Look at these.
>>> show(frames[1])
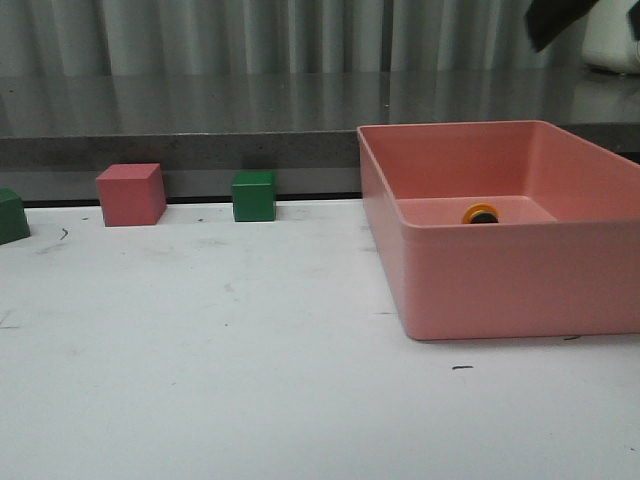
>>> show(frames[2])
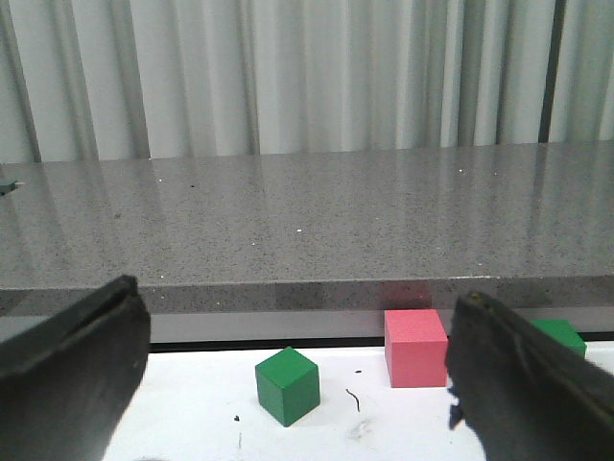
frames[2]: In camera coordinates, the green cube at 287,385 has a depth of 463 mm.
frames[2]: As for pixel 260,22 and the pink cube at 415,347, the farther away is pixel 260,22.
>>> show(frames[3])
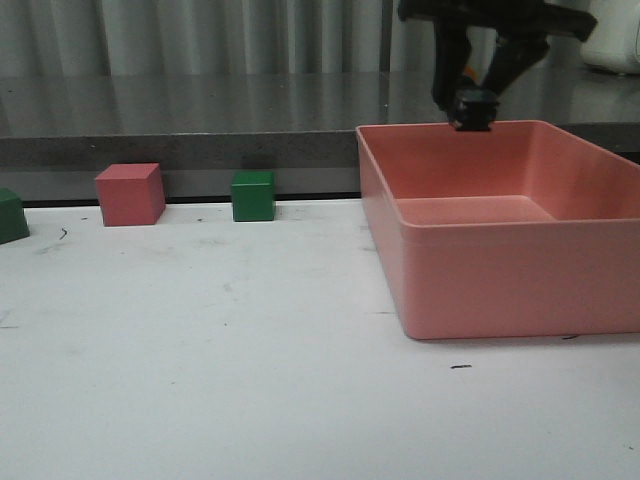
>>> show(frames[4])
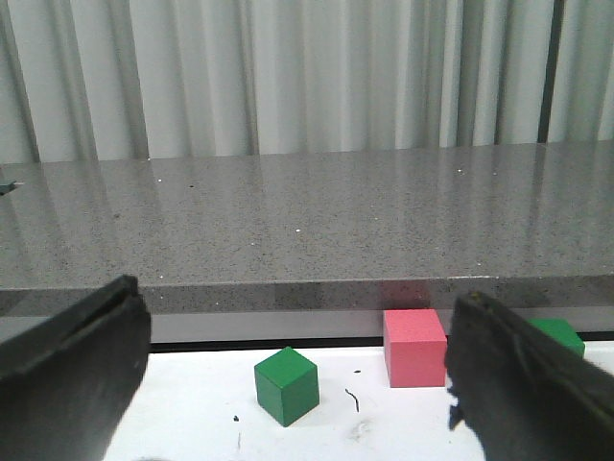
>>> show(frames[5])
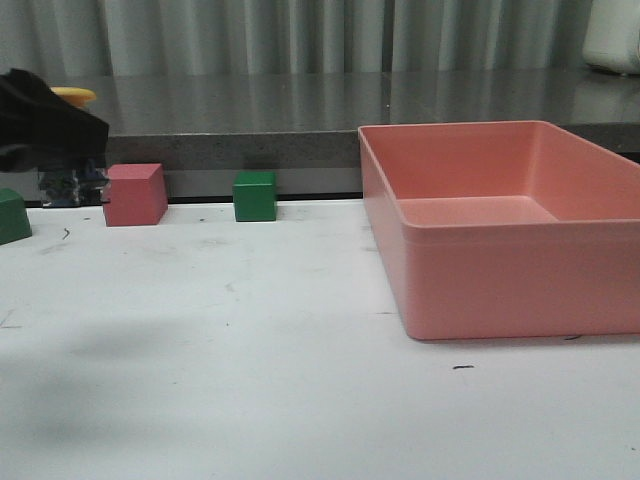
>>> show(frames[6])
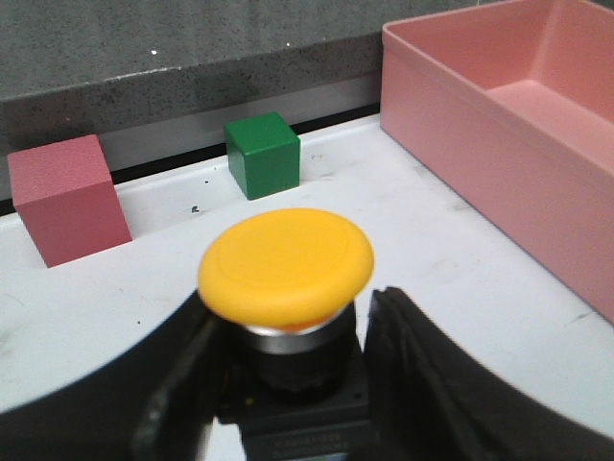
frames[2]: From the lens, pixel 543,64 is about 1075 mm away.
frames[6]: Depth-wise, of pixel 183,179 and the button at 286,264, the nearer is the button at 286,264.
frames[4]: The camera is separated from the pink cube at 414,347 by 500 mm.
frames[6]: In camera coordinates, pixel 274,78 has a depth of 413 mm.
